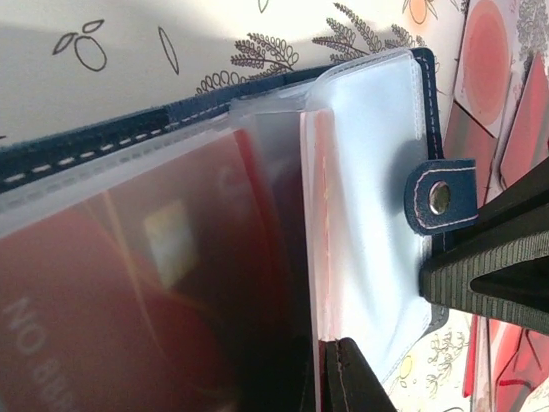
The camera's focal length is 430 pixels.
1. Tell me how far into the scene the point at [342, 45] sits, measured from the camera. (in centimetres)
11.7
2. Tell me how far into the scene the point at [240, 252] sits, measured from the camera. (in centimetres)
9.4
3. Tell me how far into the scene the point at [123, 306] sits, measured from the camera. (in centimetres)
7.5
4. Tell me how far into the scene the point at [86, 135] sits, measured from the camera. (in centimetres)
7.4
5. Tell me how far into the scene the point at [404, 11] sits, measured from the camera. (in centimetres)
13.6
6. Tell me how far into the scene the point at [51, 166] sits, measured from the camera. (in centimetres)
6.9
